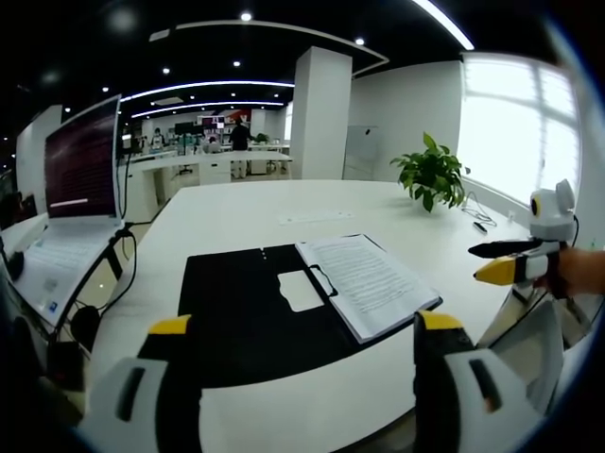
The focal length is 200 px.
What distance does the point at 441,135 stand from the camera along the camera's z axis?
6.578 feet

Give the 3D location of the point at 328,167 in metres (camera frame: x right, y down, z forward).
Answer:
(0.374, -0.940, 3.075)

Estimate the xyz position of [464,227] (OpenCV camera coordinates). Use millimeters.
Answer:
(760, 8, 725)

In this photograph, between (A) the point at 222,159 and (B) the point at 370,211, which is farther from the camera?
(A) the point at 222,159

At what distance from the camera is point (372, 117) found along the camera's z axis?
3156 mm

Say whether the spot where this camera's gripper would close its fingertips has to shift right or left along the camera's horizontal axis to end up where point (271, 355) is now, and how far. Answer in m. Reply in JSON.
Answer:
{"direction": "left", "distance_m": 0.050}

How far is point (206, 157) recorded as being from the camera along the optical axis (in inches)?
94.33

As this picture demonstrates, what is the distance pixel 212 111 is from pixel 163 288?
287.97 inches

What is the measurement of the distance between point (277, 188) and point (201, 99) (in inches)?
252.74

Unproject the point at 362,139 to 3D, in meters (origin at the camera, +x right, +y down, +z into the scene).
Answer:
(1.047, -1.589, 3.282)

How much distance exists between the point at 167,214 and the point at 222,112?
685.7 cm

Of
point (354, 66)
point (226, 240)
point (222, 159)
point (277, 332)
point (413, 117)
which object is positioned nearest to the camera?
point (277, 332)

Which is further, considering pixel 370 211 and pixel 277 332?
pixel 370 211

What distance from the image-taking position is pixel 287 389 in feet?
0.609

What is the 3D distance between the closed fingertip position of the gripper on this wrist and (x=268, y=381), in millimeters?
168

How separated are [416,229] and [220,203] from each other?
77.0cm

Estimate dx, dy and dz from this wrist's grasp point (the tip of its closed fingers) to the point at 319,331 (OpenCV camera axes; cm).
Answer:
(1.8, 10.4, 16.0)

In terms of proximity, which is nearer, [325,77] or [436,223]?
[436,223]

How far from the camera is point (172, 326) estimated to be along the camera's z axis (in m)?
0.077

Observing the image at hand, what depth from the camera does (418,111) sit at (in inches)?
89.03

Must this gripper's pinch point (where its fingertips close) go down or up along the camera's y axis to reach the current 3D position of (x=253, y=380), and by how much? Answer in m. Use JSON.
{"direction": "down", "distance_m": 0.139}

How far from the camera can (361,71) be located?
3.007m

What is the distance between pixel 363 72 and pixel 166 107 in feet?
19.503

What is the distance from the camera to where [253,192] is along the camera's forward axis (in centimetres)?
92.4

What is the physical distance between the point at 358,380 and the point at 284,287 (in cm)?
21.8

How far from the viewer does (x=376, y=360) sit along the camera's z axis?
22.6cm

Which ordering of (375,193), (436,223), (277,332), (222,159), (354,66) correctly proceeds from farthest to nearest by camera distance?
(354,66) → (222,159) → (375,193) → (436,223) → (277,332)
